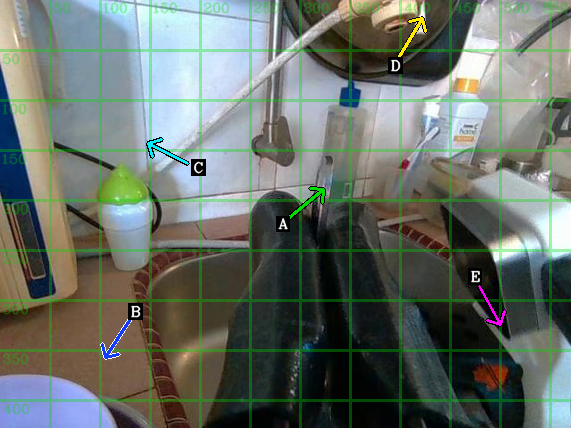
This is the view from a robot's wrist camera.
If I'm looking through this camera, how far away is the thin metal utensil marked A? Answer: 93 mm
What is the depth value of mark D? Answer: 367 mm
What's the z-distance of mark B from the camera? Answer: 293 mm
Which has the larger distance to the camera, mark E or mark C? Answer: Mark C
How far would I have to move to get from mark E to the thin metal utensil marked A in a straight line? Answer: 78 mm
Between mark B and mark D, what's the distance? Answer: 437 mm
